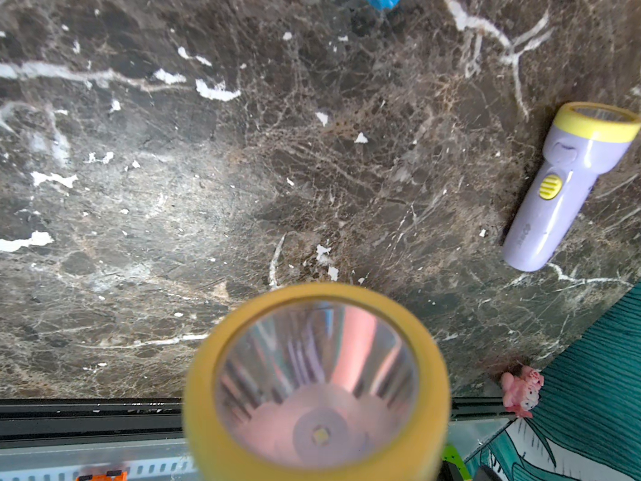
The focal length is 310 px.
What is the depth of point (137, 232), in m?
0.184
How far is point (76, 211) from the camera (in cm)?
16.8
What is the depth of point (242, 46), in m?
0.147
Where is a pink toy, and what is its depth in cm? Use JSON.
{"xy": [521, 389], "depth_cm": 43.5}
